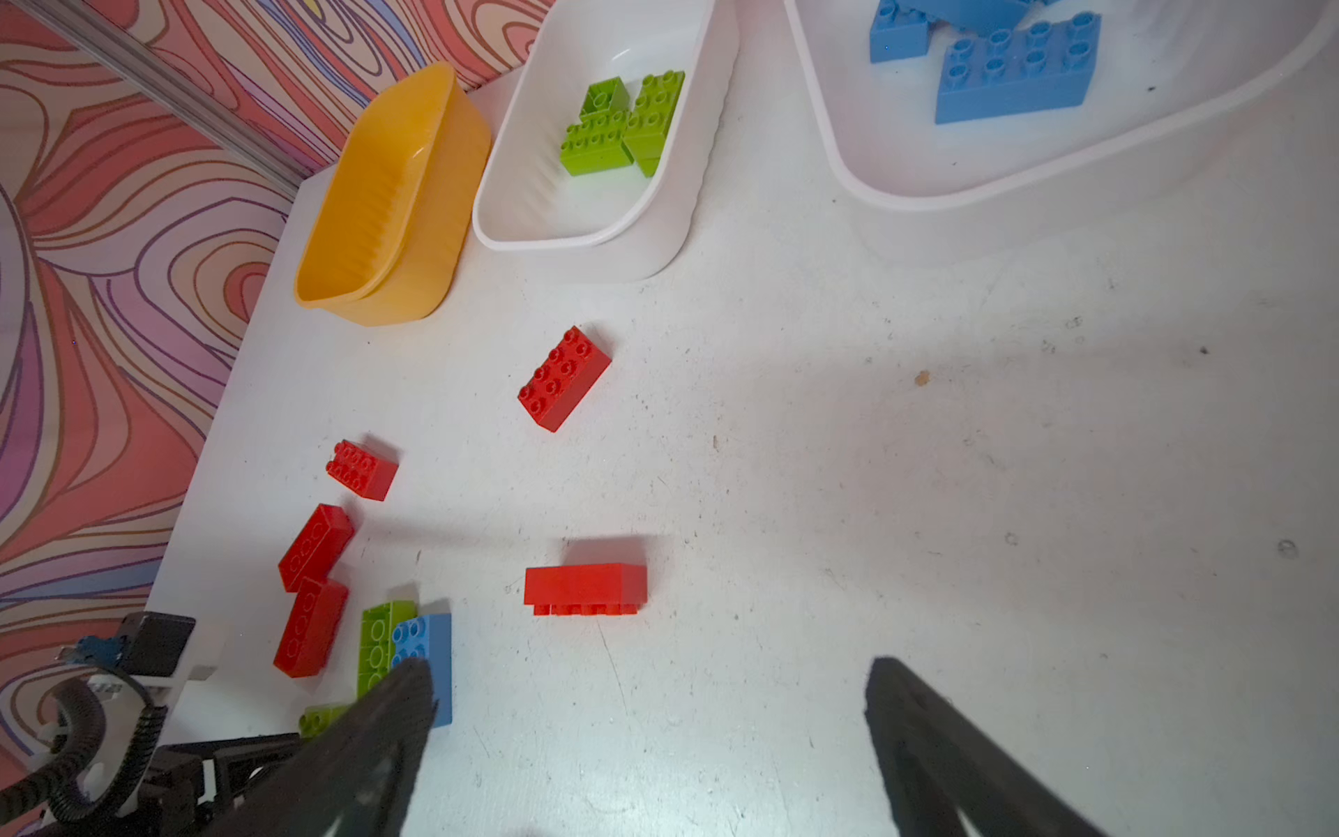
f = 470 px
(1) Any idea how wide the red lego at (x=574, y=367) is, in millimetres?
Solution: Approx. 36mm
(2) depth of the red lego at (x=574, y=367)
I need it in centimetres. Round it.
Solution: Approx. 32cm
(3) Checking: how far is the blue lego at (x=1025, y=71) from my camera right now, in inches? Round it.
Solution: Approx. 9in
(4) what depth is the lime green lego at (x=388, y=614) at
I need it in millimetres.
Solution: Approx. 331mm
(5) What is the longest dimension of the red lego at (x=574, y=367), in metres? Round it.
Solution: Approx. 0.06m
